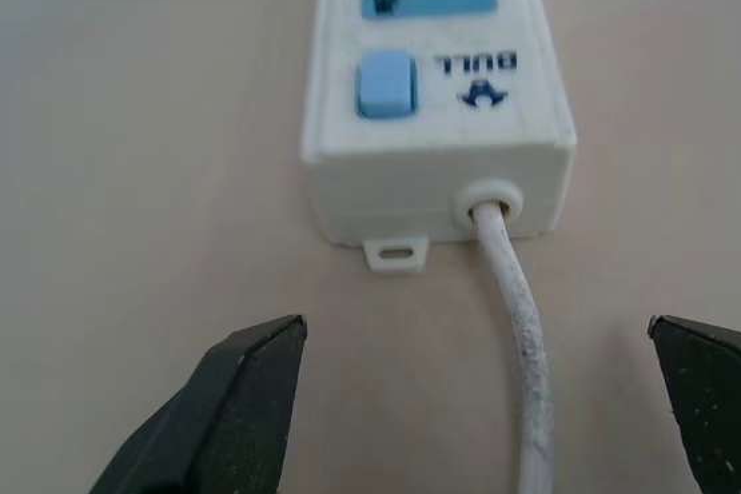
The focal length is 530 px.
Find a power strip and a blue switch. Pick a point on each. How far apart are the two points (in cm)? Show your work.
Power strip: pixel (439, 114), depth ≈ 11.2 cm
Blue switch: pixel (389, 70), depth ≈ 11.6 cm
Offset in the image plane ≈ 1.6 cm
Depth offset = 11.6 - 11.2 = 0.4 cm
Straight-line distance = sqrt(offset in the image plane^2 + depth offset^2) = sqrt(1.6^2 + 0.4^2) = 1.6 cm
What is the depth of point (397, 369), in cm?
11.8
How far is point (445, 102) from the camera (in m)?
0.11
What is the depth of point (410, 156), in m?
0.11
